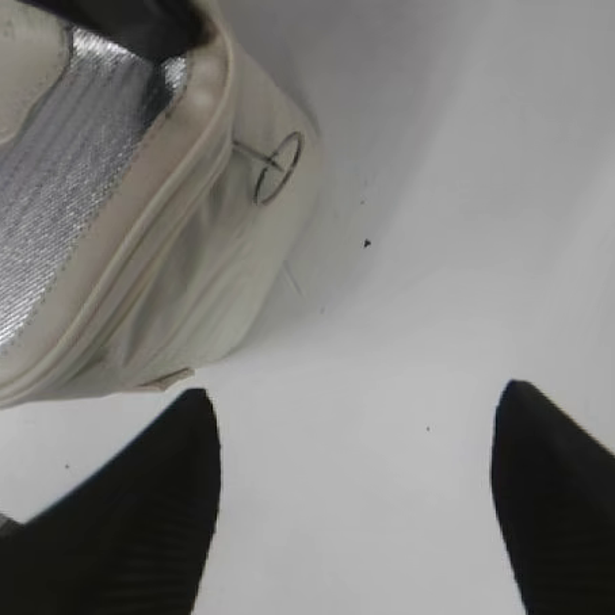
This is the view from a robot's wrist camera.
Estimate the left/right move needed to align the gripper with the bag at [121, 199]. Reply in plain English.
For the fingers to line up with the bag at [121, 199], the hand should shift 59 millimetres left.
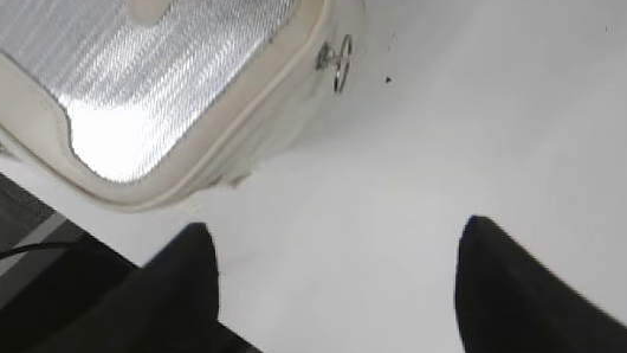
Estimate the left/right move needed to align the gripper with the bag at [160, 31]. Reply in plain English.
For the fingers to line up with the bag at [160, 31], the hand should shift 66 millimetres left.
